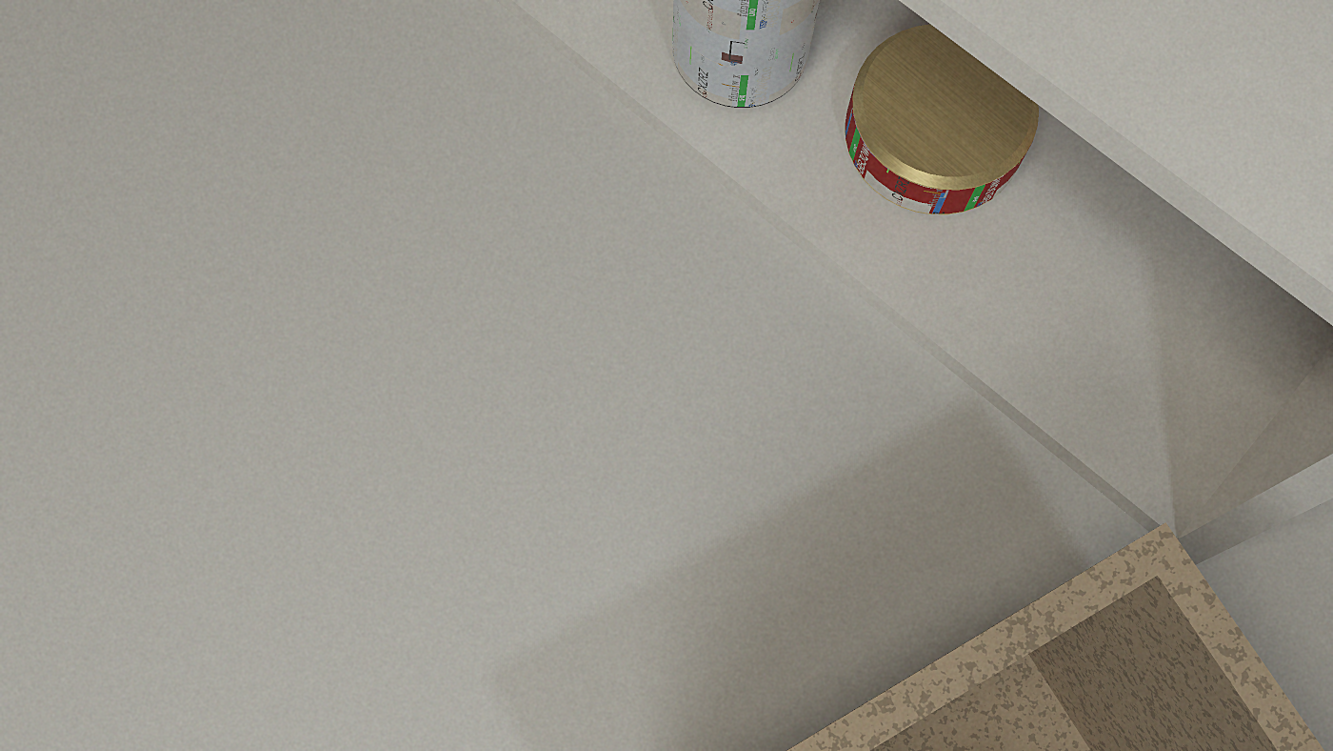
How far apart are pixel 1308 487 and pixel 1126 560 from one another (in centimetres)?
9.8

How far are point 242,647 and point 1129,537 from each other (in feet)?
1.28

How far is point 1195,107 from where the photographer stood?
0.41 metres

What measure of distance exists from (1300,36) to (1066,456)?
23.6cm

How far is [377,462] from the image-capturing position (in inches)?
24.23

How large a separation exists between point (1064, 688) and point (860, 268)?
8.07 inches

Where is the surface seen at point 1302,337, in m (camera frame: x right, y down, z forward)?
(0.289, -0.017, 0.624)

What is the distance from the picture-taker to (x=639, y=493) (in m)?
0.61

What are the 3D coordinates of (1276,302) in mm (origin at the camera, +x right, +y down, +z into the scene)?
(280, -33, 629)

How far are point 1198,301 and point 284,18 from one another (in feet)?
1.52

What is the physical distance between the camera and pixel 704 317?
0.64 meters

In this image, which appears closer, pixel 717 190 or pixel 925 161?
pixel 925 161

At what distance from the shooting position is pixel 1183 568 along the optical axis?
432 millimetres

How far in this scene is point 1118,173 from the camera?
64.9 centimetres

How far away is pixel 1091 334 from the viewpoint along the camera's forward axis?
62.3 cm

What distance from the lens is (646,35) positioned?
670mm

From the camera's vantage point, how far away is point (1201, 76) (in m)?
0.42

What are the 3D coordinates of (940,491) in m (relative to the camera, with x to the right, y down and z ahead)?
(0.123, 0.052, 0.614)

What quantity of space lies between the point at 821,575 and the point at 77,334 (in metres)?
0.36
